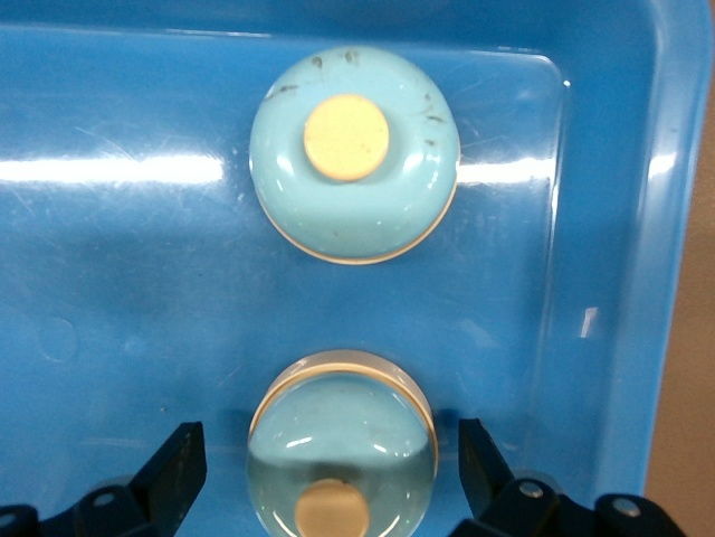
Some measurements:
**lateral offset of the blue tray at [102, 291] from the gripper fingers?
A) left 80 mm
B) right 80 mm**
A

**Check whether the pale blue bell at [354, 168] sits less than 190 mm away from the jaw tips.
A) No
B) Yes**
B

